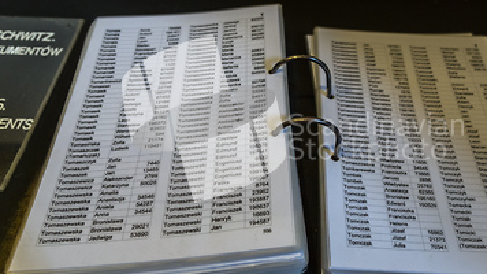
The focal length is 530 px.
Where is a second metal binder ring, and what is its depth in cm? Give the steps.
Position in the image: (320, 122)
Edges: (290, 118), (341, 141)
Apparent size = √((341 − 290)² + (141 − 118)²) = 56 px
Actual size ≈ 4.8 cm
Depth = focal length × actual size ÷ apparent size = 530 × 4.8 ÷ 56 = 45.4 cm
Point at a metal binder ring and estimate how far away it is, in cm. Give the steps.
Position in the image: (311, 59)
Edges: (281, 59), (330, 77)
Apparent size = √((330 − 281)² + (77 − 59)²) = 52 px
Actual size ≈ 5.1 cm
Depth = focal length × actual size ÷ apparent size = 530 × 5.1 ÷ 52 = 52.0 cm
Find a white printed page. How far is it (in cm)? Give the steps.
Position in the image: (168, 145)
Edges: (12, 271), (281, 25)
Apparent size = √((281 − 12)² + (271 − 25)²) = 365 px
Actual size ≈ 32.2 cm
Depth = focal length × actual size ÷ apparent size = 530 × 32.2 ÷ 365 = 46.8 cm
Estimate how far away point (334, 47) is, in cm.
57.1
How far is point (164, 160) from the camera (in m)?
0.47
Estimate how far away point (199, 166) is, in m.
0.46
